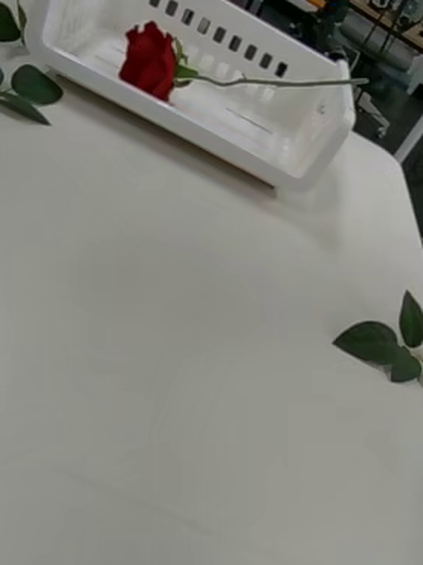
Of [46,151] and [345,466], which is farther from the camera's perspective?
[46,151]

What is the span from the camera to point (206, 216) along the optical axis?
24.94 inches

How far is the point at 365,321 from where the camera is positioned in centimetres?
58.3

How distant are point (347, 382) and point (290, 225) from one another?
24.1 cm

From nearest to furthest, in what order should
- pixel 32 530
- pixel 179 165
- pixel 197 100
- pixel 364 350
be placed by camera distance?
pixel 32 530, pixel 364 350, pixel 179 165, pixel 197 100

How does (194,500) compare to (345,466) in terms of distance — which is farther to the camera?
(345,466)

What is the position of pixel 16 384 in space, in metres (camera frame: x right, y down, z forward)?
(-0.121, 0.063, 0.367)

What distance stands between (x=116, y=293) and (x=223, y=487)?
179 mm

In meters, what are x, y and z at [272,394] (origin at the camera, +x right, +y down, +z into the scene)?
(0.048, 0.089, 0.466)

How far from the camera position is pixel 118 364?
0.42 metres

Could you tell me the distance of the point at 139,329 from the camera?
17.97 inches

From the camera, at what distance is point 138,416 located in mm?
391

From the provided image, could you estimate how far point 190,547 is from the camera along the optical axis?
0.33 meters

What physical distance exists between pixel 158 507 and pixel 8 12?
0.62 m

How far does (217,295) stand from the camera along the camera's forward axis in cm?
53.4

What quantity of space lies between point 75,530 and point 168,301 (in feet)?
0.73

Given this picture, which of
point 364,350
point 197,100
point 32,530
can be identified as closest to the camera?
point 32,530

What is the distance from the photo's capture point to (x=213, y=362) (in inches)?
18.27

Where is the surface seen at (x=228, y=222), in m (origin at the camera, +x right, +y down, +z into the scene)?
(0.018, -0.062, 0.642)

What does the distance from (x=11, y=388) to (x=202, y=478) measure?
132 mm

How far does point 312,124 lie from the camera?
831 mm

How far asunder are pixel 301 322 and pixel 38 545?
0.33 meters
